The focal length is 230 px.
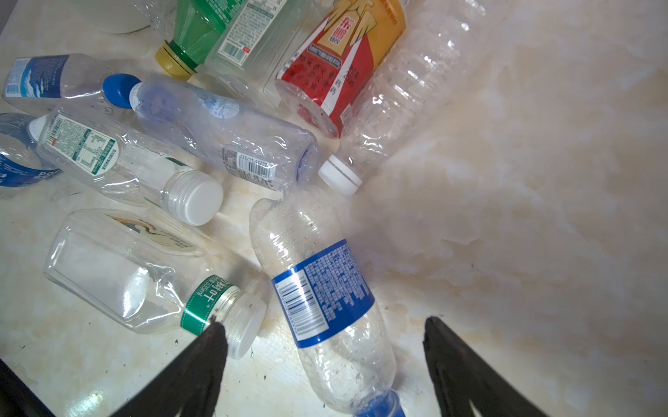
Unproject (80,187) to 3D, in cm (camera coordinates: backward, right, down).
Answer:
(-26.9, -28.0, -1.0)

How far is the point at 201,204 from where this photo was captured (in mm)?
189

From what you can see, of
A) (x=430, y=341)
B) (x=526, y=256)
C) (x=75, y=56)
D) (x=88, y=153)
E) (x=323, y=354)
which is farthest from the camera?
(x=75, y=56)

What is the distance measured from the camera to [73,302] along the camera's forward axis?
9.64 inches

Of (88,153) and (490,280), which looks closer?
(490,280)

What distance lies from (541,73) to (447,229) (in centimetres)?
13.3

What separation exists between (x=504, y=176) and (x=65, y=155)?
349mm

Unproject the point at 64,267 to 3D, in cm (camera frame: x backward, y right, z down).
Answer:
(-17.1, -19.0, 4.8)

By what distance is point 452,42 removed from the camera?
0.504 ft

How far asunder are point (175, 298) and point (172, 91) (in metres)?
0.155

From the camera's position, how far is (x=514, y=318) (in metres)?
0.157

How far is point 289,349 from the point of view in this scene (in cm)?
18.7

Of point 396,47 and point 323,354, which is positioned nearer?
point 323,354

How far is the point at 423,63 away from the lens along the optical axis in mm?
157

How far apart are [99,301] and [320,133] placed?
0.663 ft

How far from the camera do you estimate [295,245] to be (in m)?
0.145

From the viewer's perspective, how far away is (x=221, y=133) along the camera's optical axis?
6.75 inches

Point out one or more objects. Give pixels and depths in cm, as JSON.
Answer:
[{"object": "blue-labelled bottle", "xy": [325, 288], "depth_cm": 13.4}, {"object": "green-banded bottle", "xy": [145, 274], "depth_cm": 16.5}]
